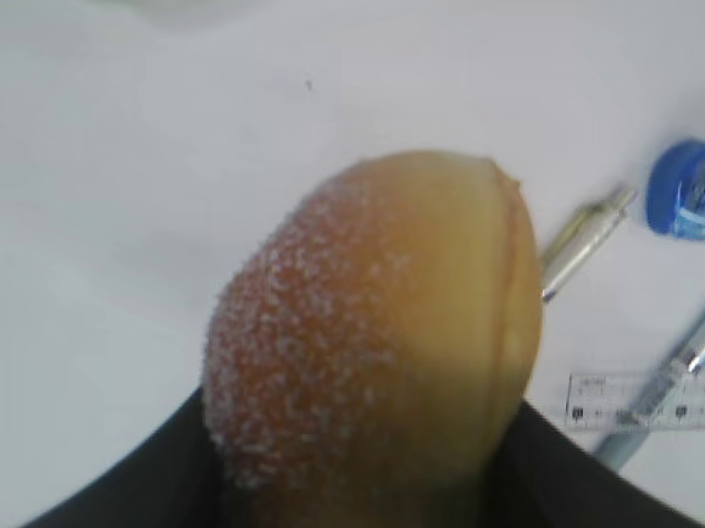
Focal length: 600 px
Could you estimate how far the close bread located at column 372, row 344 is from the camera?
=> 7.5 centimeters
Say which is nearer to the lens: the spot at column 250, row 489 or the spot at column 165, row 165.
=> the spot at column 250, row 489
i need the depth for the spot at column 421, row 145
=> 24.7 centimeters
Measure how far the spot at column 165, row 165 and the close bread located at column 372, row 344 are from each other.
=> 18.9 centimeters
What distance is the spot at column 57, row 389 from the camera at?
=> 26.4 centimeters
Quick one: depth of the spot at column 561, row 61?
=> 24.2 centimeters
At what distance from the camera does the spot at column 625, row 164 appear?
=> 25.8 centimeters
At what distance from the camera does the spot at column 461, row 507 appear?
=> 8.5 centimeters
